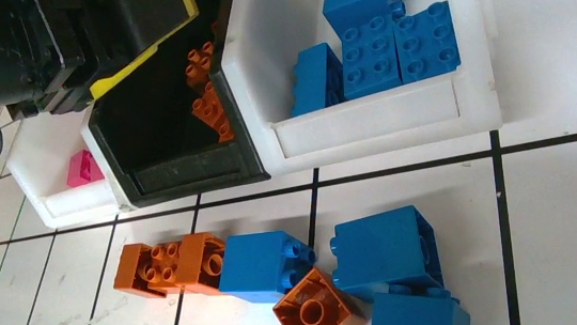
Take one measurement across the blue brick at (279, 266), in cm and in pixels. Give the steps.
Real span: about 4.8 cm
Opposite edges: (223, 266), (311, 266)
Span in pixels = 311 - 223 = 88 px
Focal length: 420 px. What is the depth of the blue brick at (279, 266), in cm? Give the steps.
Depth = focal length * real span / span in pixels = 420 * 4.8 / 88 = 22.9 cm
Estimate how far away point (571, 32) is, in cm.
20.2
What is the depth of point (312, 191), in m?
0.257
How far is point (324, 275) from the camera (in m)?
0.208
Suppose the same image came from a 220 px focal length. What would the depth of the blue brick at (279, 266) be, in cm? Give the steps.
Depth = focal length * real span / span in pixels = 220 * 4.8 / 88 = 12.0 cm
